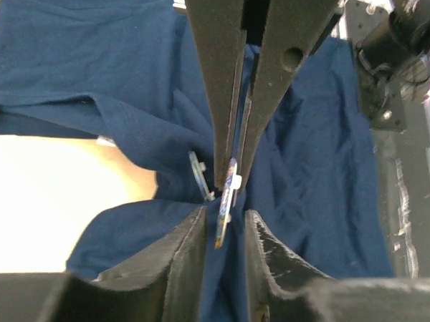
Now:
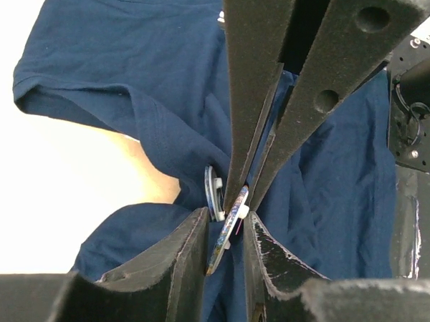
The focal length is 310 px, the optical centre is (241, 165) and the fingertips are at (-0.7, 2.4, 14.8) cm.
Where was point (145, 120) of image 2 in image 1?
[115, 119]
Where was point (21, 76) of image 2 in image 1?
out of view
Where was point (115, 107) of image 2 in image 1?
[81, 115]
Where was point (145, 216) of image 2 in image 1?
[128, 217]
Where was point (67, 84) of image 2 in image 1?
[28, 99]
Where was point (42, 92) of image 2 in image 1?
[5, 112]
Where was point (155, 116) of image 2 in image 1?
[124, 114]
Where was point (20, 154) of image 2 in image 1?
out of view
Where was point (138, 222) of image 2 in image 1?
[122, 224]
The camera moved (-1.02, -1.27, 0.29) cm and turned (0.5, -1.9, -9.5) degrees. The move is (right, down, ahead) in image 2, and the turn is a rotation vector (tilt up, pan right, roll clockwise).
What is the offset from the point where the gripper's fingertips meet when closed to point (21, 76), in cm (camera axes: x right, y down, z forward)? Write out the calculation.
Match in image 1: out of view, so can't triangulate
Estimated depth: about 26.4 cm
Right of the camera: about -18.9 cm
Down from the camera: about -7.6 cm
From the fingertips = (right, down, depth) - fingertips = (-18.9, -7.6, 26.4) - (-0.7, 2.4, 14.8) = (-18.2, -10.0, 11.6) cm
Would closing now pinch that exact spot? no
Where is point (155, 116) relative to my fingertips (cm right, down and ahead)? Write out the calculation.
Match in image 1: (124, 114)
Lens distortion: small, but there's too little parallax to triangulate reliably
Estimated depth: about 24.9 cm
Right of the camera = (x - centre x) * depth / focal length = (155 - 241) * 24.9 / 310 = -6.9 cm
Down from the camera = (y - centre y) * depth / focal length = (116 - 165) * 24.9 / 310 = -3.9 cm
From the fingertips = (right, down, depth) - fingertips = (-6.9, -3.9, 24.9) - (-0.7, 2.4, 14.8) = (-6.2, -6.3, 10.1) cm
Would closing now pinch that exact spot? no
